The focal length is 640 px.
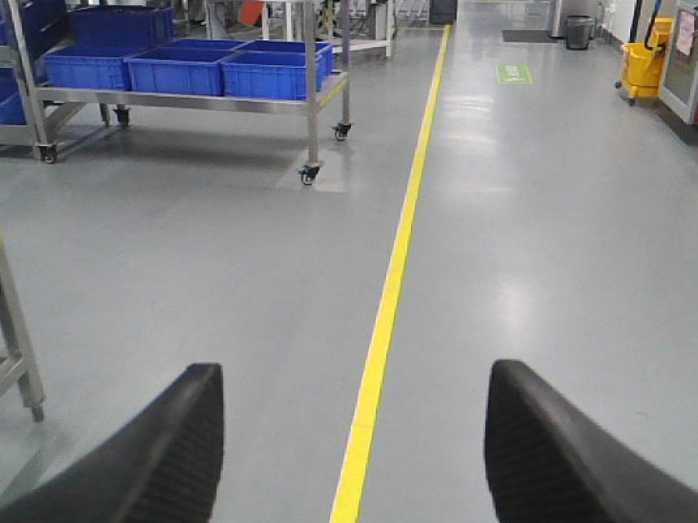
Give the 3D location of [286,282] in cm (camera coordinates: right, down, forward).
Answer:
(-22.1, 7.4, 227.9)

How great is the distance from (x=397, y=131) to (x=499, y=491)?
386.6 cm

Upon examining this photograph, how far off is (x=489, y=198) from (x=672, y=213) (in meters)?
0.78

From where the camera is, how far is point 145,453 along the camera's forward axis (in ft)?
0.28

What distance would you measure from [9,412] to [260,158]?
6.648 ft

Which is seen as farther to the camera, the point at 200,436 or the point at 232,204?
the point at 232,204

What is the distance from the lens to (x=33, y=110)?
129.41 inches

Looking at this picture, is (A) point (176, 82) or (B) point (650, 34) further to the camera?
(B) point (650, 34)

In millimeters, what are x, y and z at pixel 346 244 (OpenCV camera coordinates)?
(-10, -67, 2546)

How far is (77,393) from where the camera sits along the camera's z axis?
1.76 metres

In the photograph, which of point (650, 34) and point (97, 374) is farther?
point (650, 34)

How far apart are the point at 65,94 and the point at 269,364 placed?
2107 mm

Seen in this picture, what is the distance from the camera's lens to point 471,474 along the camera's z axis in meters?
1.50

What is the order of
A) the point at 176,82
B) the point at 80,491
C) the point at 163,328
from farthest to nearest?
the point at 176,82 → the point at 163,328 → the point at 80,491

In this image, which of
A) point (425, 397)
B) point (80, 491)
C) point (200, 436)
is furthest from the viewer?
point (425, 397)

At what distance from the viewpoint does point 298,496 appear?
1443 millimetres

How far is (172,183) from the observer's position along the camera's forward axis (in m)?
3.12

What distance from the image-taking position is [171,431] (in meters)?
0.09

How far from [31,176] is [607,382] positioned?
2.79 m

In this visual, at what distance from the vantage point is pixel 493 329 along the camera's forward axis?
2020mm

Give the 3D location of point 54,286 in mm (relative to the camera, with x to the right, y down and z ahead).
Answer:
(-1022, 86, 2262)

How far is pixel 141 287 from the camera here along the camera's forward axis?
2253 millimetres

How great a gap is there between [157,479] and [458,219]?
272.8 centimetres
